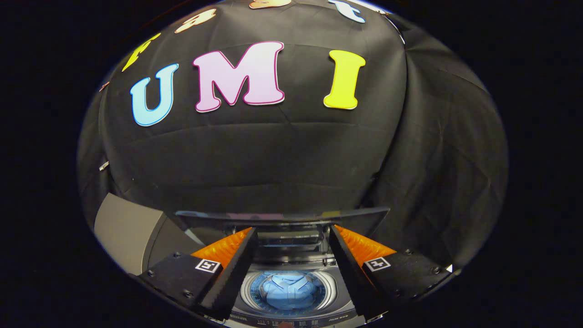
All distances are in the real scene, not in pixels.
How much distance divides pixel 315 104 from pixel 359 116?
0.692 feet

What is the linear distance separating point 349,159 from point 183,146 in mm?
794

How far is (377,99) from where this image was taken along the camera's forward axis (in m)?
0.53

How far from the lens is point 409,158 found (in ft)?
1.84

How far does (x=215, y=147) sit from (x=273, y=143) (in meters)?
0.26

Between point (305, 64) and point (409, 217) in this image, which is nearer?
point (305, 64)

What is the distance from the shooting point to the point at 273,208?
0.82 m

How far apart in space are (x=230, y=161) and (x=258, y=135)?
0.623 feet

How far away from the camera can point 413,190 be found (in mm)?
545

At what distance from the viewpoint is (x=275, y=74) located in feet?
1.41

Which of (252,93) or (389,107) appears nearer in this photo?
(252,93)

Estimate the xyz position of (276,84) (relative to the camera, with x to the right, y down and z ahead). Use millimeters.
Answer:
(-66, -358, 457)

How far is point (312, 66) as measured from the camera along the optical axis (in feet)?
1.38

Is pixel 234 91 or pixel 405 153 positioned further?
pixel 405 153

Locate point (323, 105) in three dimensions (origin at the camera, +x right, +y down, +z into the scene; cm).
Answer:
(11.4, -29.1, 53.0)

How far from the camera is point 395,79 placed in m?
0.45

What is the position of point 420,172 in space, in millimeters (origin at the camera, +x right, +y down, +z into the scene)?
(585, 11, 506)

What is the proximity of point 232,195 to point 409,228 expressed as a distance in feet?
3.14

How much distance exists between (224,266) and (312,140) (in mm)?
597

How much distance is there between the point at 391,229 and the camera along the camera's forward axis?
64.6cm

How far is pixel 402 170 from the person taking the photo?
60.7 cm
